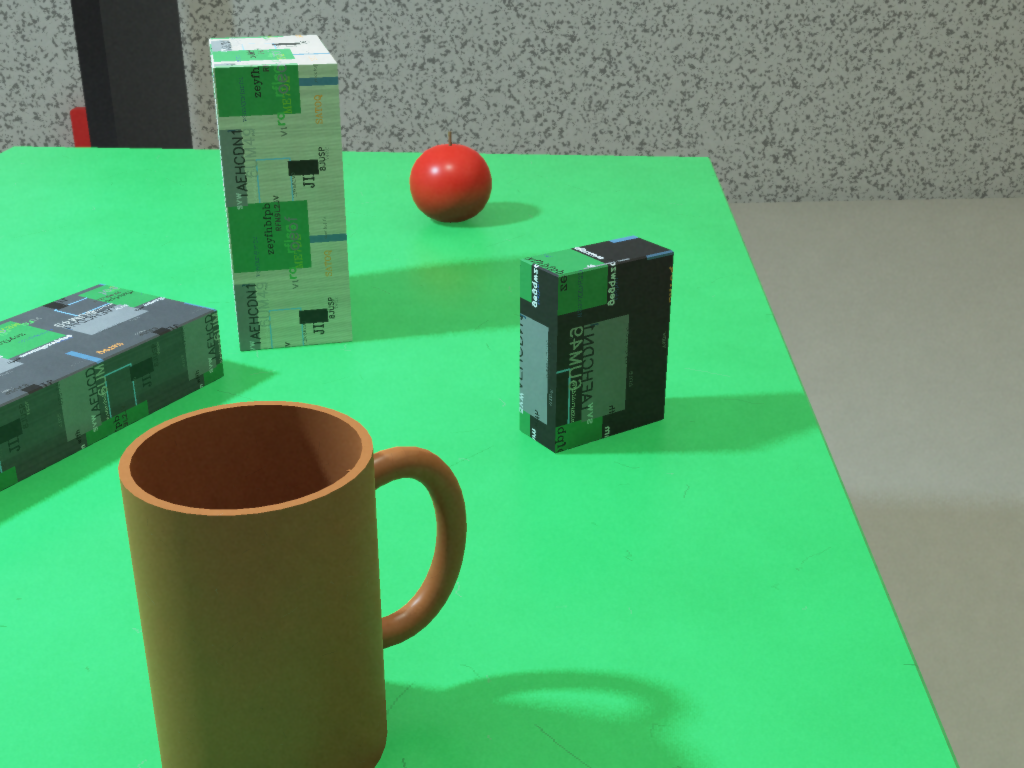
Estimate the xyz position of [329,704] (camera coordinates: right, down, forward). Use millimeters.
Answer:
(-51, 90, 337)

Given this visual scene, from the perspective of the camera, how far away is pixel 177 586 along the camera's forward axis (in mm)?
315

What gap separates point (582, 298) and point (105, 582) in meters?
0.230

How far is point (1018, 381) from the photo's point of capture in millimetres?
2272

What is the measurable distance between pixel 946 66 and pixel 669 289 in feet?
10.160

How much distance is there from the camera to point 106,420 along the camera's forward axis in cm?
56.6

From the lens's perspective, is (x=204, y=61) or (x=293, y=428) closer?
(x=293, y=428)

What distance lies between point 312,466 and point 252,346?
0.312 m

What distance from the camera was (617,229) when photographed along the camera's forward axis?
2.904 ft

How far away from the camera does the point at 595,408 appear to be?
0.558 meters

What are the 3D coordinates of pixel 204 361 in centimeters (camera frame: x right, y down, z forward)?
(-15.9, -1.2, 61.8)

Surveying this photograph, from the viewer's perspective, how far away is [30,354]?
56.2 centimetres

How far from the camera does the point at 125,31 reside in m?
2.296

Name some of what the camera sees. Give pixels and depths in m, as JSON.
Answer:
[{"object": "box", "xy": [283, 189], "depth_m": 0.636}]

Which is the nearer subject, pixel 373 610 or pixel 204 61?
pixel 373 610

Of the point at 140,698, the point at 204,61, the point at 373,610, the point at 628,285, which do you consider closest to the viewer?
the point at 373,610

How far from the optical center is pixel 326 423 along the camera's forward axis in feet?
1.180

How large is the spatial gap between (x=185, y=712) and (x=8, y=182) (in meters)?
0.794
